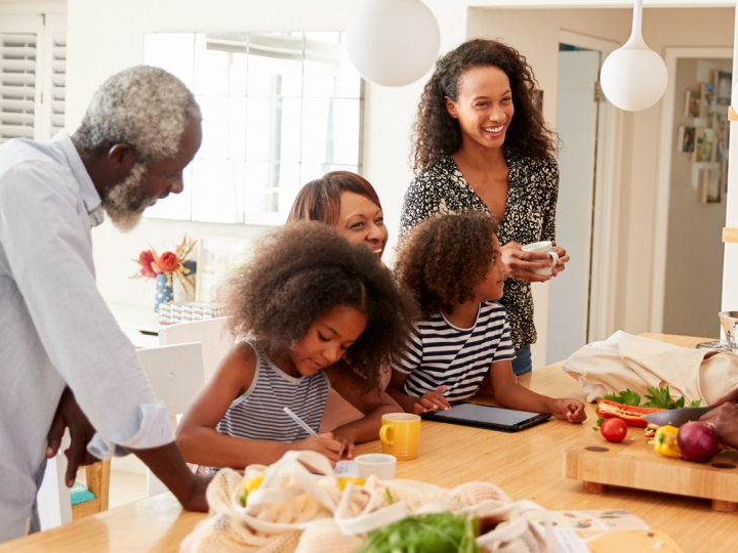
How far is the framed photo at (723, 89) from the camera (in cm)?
660.9
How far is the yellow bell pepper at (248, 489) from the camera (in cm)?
119.4
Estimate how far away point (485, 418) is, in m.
2.041
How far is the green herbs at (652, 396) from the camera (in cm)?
202.0
